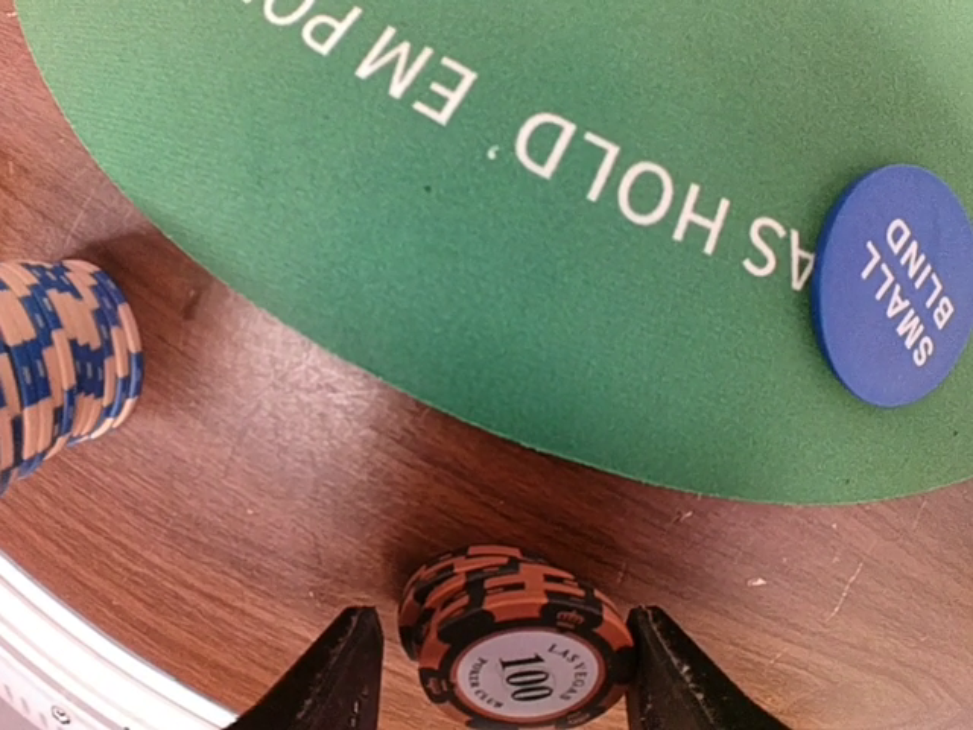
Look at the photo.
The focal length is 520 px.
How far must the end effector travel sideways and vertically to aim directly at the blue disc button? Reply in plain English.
Relative to where the gripper currently aims, the blue disc button lies 7.5 cm right and 7.2 cm up.

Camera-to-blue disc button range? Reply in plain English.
Seen from the camera, the blue disc button lies at a depth of 7.7 cm.

